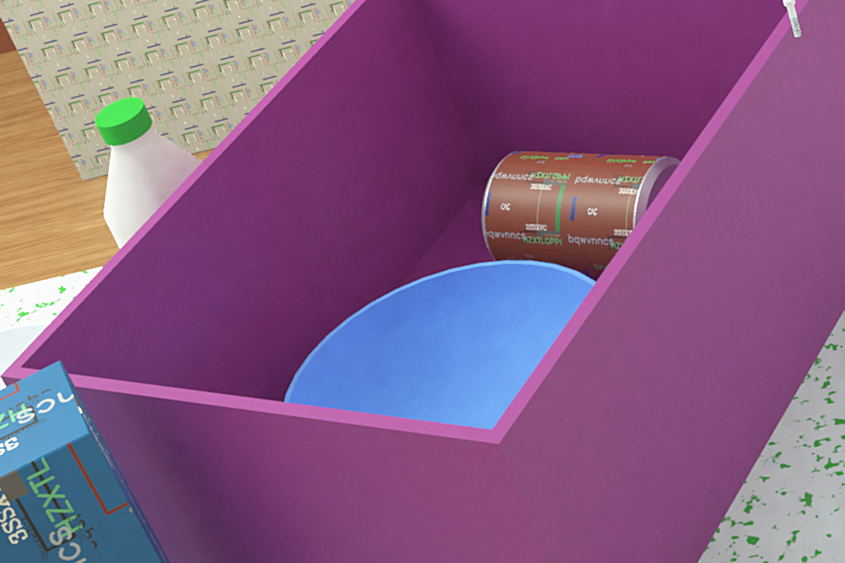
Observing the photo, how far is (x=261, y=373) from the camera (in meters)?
1.199

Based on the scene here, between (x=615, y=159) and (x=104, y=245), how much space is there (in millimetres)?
2163

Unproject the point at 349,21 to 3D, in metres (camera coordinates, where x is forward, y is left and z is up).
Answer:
(1.243, 0.043, 0.155)

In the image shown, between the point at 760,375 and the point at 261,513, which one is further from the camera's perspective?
the point at 760,375

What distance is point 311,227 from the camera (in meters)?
1.226

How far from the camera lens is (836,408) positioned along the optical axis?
108.1cm

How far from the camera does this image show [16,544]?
935 mm

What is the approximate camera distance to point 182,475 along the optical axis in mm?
1017

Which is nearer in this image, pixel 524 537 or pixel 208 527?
pixel 524 537

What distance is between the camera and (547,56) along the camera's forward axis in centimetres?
126.8

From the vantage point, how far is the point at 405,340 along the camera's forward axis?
1.190 m

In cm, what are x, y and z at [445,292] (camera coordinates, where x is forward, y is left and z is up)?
(118.7, -1.3, -0.6)

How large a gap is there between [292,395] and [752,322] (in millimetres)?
256

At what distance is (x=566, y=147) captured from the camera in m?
1.310

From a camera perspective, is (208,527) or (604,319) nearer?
(604,319)

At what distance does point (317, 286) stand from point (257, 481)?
0.266 meters

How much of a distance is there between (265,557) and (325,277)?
0.838ft
